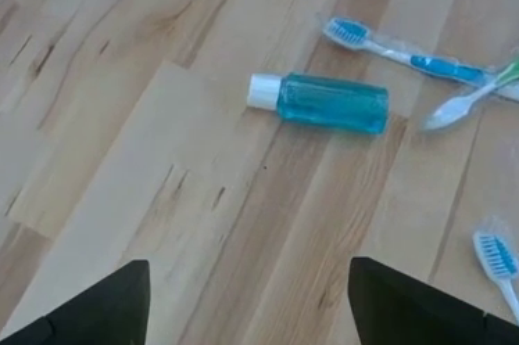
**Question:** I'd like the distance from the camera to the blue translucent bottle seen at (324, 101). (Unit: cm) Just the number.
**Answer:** 29.1

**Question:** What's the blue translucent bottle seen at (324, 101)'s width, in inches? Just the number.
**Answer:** 1.2

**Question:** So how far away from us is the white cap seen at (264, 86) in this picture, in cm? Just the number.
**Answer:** 29.6

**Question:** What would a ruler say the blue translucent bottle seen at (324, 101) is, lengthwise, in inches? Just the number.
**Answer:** 3.5

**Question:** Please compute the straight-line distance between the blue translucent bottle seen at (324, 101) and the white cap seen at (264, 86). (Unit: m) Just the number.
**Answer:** 0.040

